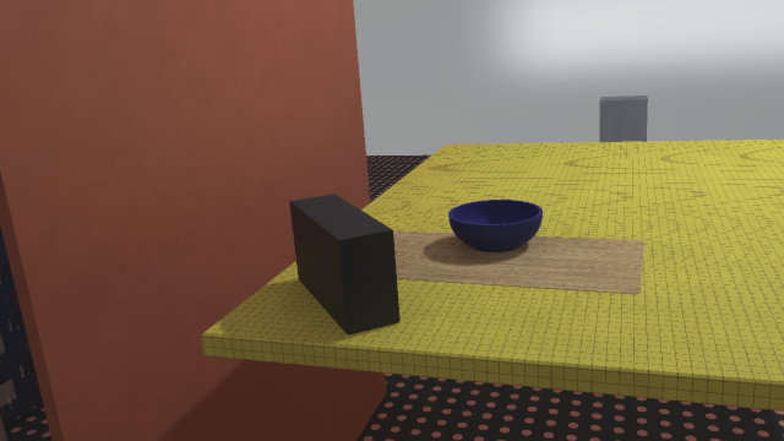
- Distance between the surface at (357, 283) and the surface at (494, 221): 0.377 m
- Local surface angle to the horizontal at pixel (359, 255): 90°
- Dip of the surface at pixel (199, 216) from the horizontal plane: 90°
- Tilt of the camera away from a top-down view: 74°
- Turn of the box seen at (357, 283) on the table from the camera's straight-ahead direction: 22°
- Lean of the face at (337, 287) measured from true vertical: 0°
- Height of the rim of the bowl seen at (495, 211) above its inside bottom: 0.042 m
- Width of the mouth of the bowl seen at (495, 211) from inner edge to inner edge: 0.126 m
